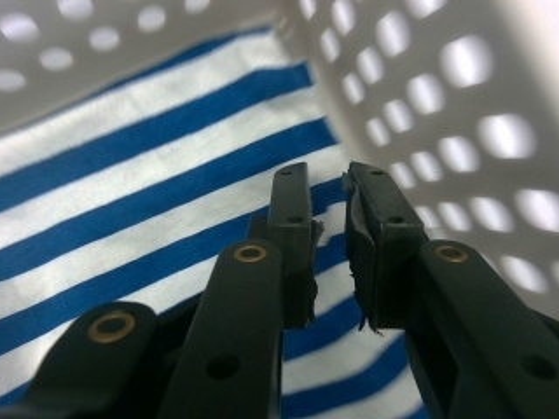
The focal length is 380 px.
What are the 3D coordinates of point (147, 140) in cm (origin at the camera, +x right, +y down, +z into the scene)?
(-4.8, -2.5, 14.2)

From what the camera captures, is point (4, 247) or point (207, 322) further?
point (4, 247)

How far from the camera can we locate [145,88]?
5.60 inches

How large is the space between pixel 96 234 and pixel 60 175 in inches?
0.98

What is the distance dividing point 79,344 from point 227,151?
0.094m

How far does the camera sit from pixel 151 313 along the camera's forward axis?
6.6 centimetres

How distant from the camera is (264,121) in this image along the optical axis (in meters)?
0.144

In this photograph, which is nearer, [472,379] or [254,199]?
[472,379]

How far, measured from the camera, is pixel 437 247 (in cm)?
7.6

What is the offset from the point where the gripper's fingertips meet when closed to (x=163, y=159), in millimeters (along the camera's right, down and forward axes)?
(-59, -20, 31)

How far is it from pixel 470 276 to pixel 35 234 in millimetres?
140

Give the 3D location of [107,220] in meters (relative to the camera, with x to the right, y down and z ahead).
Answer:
(-0.062, 0.004, 0.139)

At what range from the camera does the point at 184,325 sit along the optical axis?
0.243 feet

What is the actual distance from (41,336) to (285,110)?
0.119m

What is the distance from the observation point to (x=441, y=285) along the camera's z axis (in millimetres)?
65

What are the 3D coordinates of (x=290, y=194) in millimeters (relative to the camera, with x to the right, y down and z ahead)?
(3, -4, 95)

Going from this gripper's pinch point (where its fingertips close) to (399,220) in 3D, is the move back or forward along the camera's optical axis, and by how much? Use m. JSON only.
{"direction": "back", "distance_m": 0.031}

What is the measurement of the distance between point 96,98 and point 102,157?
22 millimetres

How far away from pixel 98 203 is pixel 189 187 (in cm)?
3.2

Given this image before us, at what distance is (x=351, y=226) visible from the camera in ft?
0.307

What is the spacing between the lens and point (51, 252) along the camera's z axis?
138 mm

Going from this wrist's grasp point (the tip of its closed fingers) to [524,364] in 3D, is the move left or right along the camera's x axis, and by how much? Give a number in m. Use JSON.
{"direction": "right", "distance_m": 0.017}

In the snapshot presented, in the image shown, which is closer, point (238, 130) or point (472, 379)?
point (472, 379)

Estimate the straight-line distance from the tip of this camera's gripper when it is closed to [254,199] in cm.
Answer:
4.1

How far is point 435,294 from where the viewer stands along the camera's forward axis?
0.066 metres
